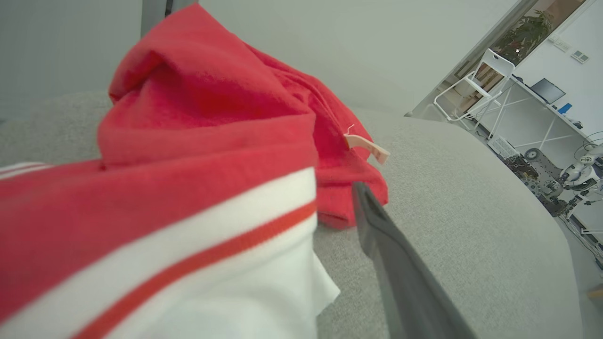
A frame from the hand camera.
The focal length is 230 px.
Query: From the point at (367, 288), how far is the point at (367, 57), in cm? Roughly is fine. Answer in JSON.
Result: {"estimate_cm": 64}
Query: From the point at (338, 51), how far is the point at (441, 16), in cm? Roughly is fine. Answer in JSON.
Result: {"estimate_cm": 34}
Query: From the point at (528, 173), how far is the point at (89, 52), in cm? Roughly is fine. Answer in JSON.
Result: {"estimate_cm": 306}
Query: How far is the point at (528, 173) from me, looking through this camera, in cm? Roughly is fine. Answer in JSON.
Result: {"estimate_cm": 212}
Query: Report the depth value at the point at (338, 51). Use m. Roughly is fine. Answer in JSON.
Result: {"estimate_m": 0.58}
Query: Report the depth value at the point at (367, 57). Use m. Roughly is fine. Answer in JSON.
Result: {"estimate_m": 0.64}
